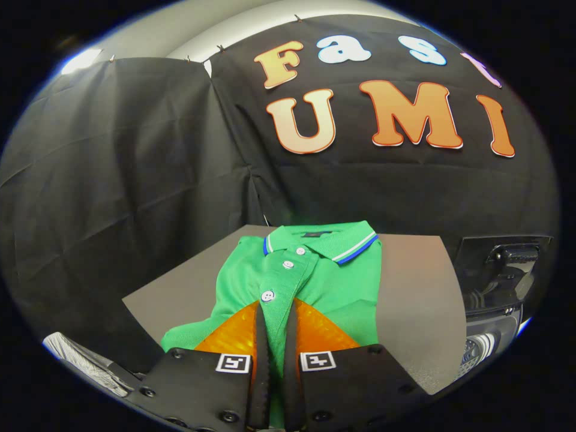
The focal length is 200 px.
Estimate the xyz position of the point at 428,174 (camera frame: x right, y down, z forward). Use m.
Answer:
(0.565, -0.195, 0.629)

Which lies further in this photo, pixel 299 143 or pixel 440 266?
pixel 299 143

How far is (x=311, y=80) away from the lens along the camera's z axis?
0.701 meters

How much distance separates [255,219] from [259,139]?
55.7 centimetres

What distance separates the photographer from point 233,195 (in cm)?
107.0

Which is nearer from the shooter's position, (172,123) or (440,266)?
(440,266)

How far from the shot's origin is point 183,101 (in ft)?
2.619

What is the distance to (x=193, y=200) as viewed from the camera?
0.904 meters

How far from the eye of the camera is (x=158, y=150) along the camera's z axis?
0.739 m

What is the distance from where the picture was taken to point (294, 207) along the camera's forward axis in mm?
1124

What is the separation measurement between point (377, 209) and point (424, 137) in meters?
0.431

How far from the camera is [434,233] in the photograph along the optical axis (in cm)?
70.2

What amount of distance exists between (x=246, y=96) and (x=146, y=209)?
0.889 metres

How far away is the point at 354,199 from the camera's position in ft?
2.913

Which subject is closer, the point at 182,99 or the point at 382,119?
the point at 382,119

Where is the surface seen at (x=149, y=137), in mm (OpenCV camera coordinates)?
(-645, -443, 692)

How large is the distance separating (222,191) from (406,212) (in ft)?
3.028
